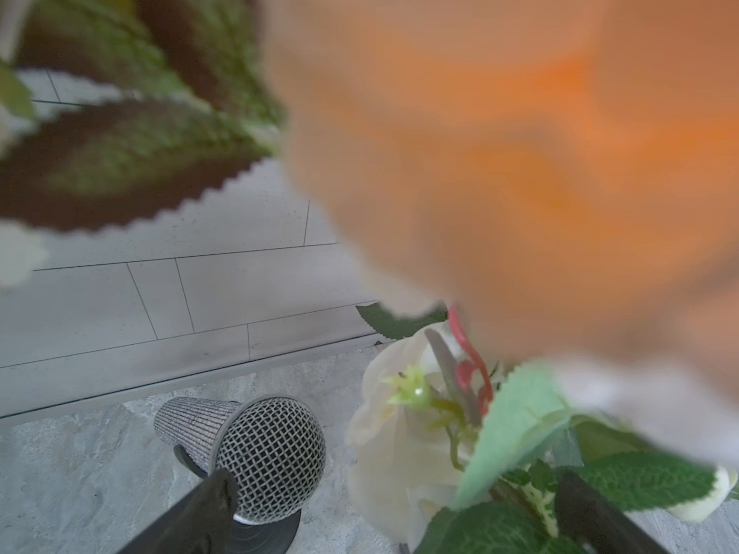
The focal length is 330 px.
So how far is the spot at (x=163, y=464) from the spot at (x=157, y=551) in inches? Just the number.
15.8
Which one is less deep in the scene, the spot at (x=157, y=551) or the spot at (x=286, y=306)?
spot at (x=157, y=551)
Depth of the spot at (x=621, y=498) from the viewer in inches? Just the number.
3.2
Can you tell me whether the spot at (x=65, y=300) or the spot at (x=163, y=464) is closer to the camera?
spot at (x=65, y=300)
How far is it from the spot at (x=173, y=523) over to the spot at (x=621, y=498) in inches? Just the number.
4.2
